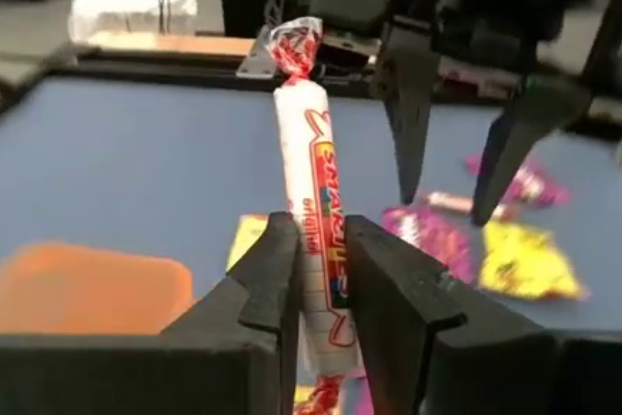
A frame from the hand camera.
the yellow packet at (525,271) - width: 0.066 m.
